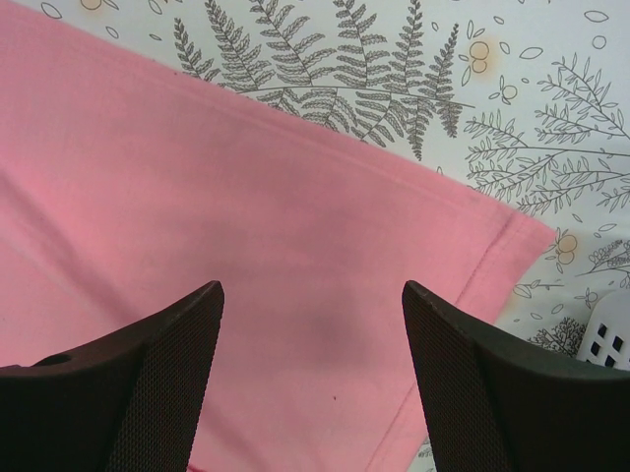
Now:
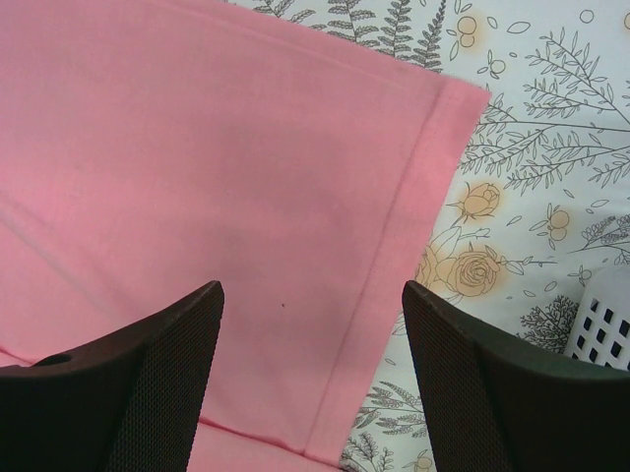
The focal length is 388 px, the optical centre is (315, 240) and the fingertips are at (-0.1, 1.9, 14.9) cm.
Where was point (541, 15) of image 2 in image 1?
[554, 40]
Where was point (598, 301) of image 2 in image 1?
[606, 327]
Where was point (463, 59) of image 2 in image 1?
[475, 85]
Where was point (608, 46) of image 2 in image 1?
[620, 72]
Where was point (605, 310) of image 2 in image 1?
[614, 337]
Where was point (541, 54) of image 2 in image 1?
[553, 80]
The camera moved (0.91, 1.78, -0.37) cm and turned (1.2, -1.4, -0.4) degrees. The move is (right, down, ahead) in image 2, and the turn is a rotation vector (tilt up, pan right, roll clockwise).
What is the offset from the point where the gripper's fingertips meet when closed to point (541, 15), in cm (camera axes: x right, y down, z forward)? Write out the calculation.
Same point in image 1: (554, 40)
Lens distortion: small
Corrected for the turn = (554, 40) rotated by (-1.2, 1.4, 0.4) degrees = (566, 49)
Parallax in y = 49 − 15 = 34 px
Pixels from centre = 49 − 240 = -191 px
Depth = (focal length × move down − pixels from centre × move ahead) / parallax = (388 × 1.78 − (-191) × (-0.37)) / 34 = (690.64 − 70.67) / 34 = 619.97 / 34 = 18.2 cm
Right of the camera ≈ 10.8 cm
Down from the camera ≈ -10.7 cm
From the fingertips = (right, down, depth) − fingertips = (10.8, -10.7, 18.2) − (-0.1, 1.9, 14.9) = (10.9, -12.6, 3.3) cm
Would the fingertips close on that exact spot? no
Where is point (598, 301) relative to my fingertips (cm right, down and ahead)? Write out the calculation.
Same point in image 1: (606, 327)
Lens distortion: small
Corrected for the turn = (606, 327) rotated by (-1.2, 1.4, 0.4) degrees = (622, 339)
Parallax in y = 339 − 301 = 38 px
Pixels from centre = 339 − 240 = 99 px
Depth = (focal length × move down − pixels from centre × move ahead) / parallax = (388 × 1.78 − 99 × (-0.37)) / 38 = (690.64 − (-36.63)) / 38 = 727.27 / 38 = 19.1 cm
Right of the camera ≈ 14.1 cm
Down from the camera ≈ 3.1 cm
From the fingertips = (right, down, depth) − fingertips = (14.1, 3.1, 19.1) − (-0.1, 1.9, 14.9) = (14.2, 1.2, 4.2) cm
Would the fingertips close on that exact spot? no
